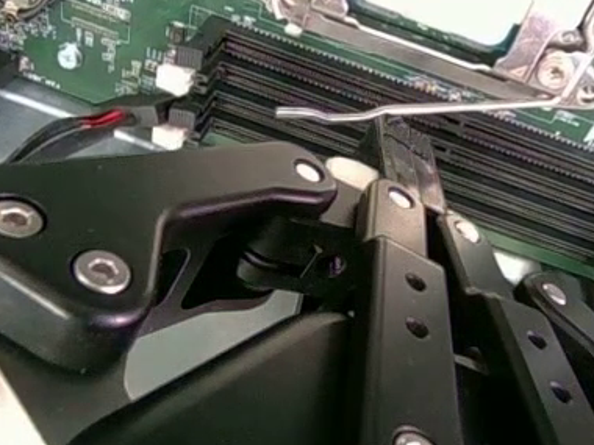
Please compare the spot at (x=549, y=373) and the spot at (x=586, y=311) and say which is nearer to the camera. The spot at (x=549, y=373), by the look of it.
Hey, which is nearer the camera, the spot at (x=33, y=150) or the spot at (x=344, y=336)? Should be the spot at (x=344, y=336).
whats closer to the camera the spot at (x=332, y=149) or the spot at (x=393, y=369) The spot at (x=393, y=369), it seems.
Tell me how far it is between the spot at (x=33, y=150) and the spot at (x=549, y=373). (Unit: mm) About 136 millimeters apart.
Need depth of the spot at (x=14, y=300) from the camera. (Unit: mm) I'd estimate 70 millimeters.
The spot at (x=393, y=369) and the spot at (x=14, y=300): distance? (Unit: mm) Roughly 44 millimeters in a straight line.
